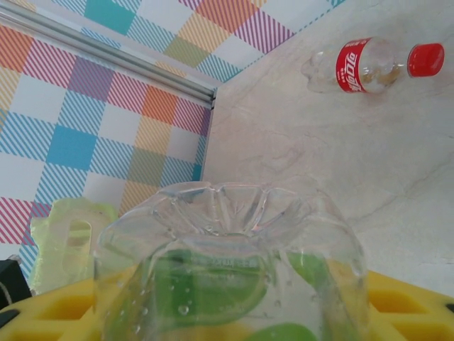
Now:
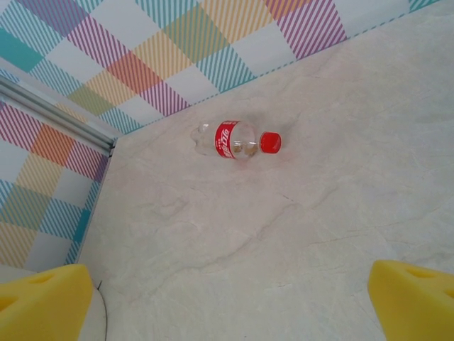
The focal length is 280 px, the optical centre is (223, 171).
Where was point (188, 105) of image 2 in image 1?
[291, 34]
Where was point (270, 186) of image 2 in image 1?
[424, 124]
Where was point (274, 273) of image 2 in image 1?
[437, 244]
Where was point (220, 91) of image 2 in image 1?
[334, 5]
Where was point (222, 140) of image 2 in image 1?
[346, 69]
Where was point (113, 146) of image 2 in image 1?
[213, 97]
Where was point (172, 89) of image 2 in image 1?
[270, 17]
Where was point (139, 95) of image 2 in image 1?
[234, 34]
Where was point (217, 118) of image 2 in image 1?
[334, 42]
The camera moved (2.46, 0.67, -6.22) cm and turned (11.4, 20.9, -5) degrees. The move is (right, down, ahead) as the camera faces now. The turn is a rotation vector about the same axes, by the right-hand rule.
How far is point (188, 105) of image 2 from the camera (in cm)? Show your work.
Match in image 1: (291, 34)
Lens distortion: small
With the camera's turn undone = (291, 34) rotated by (-11.4, -20.9, 5) degrees = (194, 102)
Parallax in x = 194 - 188 = 6 px, too small to triangulate
Estimated depth: about 65.4 cm
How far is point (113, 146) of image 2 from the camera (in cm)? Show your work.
Match in image 1: (213, 97)
Lens distortion: small
With the camera's turn undone = (213, 97) rotated by (-11.4, -20.9, 5) degrees = (111, 146)
Parallax in x = 111 - 113 = -2 px, too small to triangulate
Estimated depth: about 82.7 cm
